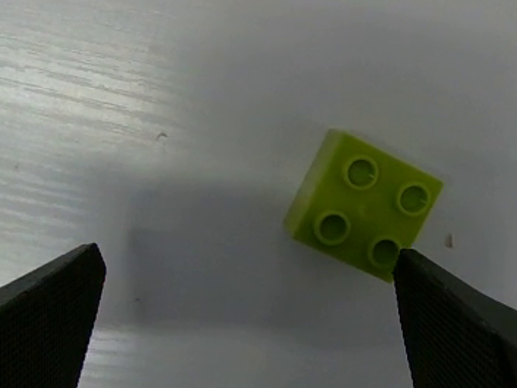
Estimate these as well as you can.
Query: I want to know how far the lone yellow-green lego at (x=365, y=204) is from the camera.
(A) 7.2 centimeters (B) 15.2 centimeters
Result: B
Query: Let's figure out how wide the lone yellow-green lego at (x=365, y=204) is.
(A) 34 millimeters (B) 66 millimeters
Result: A
